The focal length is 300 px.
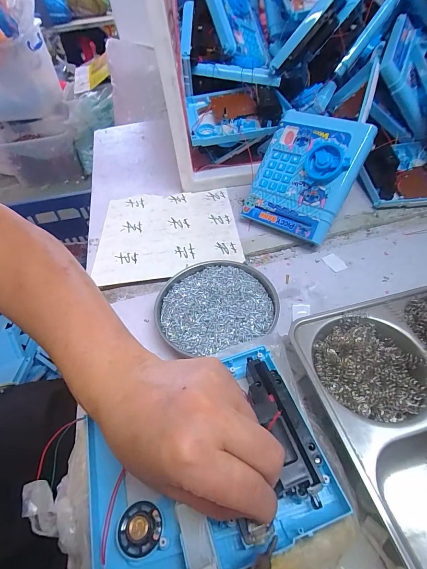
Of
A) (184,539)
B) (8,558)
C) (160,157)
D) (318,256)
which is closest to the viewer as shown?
(184,539)

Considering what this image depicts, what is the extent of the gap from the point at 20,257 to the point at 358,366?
1.029 feet

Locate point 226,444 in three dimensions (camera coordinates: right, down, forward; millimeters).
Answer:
(7, 83, 154)

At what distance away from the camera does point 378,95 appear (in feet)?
1.534

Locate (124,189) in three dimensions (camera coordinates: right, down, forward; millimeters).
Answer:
(-171, -181, 566)

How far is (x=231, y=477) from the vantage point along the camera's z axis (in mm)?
150

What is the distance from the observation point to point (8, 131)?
6.499ft

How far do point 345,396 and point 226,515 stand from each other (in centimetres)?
13.4

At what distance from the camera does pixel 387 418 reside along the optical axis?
9.11 inches

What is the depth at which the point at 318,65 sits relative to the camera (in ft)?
1.787

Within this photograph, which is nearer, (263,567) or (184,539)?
(263,567)

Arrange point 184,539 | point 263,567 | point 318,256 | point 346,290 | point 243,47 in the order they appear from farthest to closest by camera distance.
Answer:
point 243,47 → point 318,256 → point 346,290 → point 184,539 → point 263,567

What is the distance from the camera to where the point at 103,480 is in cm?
21.4

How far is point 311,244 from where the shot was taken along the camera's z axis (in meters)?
0.420

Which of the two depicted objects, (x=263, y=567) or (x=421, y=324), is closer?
(x=263, y=567)

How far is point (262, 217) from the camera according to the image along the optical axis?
0.430 meters

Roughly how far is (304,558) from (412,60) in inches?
25.24

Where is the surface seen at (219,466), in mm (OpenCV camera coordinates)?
(3, 92, 149)

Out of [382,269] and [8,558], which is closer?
[8,558]

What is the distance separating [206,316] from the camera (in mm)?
332

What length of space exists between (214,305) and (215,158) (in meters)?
0.329

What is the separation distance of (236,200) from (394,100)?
29.3 cm

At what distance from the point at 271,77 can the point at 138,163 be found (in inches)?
12.14
